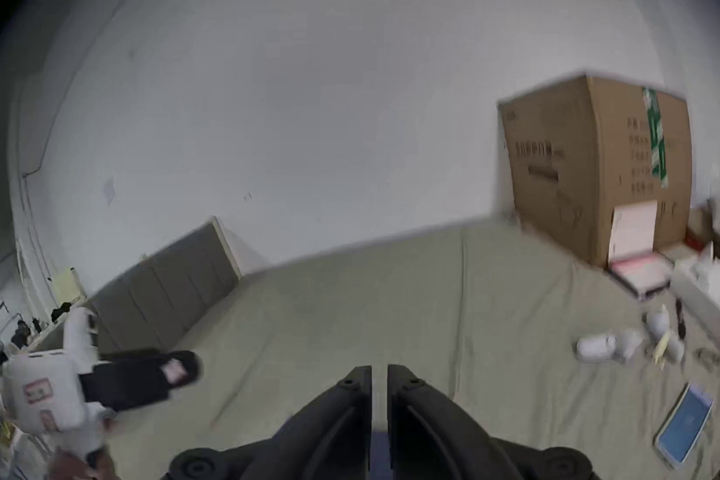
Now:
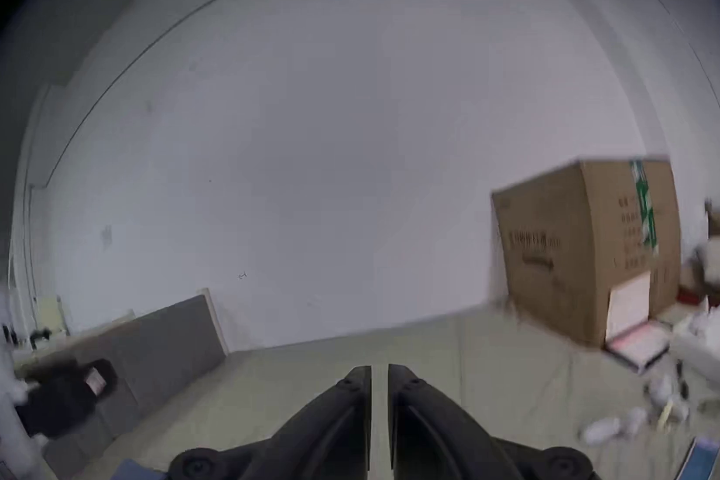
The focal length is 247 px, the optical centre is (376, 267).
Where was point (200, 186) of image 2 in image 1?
[195, 119]
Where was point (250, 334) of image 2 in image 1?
[259, 253]
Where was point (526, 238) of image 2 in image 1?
[531, 148]
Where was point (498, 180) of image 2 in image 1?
[504, 90]
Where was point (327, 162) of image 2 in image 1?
[323, 75]
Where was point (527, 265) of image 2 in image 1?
[532, 175]
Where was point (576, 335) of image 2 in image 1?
[578, 251]
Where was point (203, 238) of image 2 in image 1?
[204, 169]
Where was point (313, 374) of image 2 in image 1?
[321, 284]
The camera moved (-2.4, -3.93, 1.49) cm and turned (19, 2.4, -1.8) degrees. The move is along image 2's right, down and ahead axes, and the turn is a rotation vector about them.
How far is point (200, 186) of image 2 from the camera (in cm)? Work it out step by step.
Same point in image 1: (195, 119)
Lens distortion: too large to triangulate
Depth by eye ≈ 110.4 cm
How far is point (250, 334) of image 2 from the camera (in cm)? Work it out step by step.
Same point in image 1: (259, 253)
Lens distortion: too large to triangulate
Depth by eye ≈ 117.6 cm
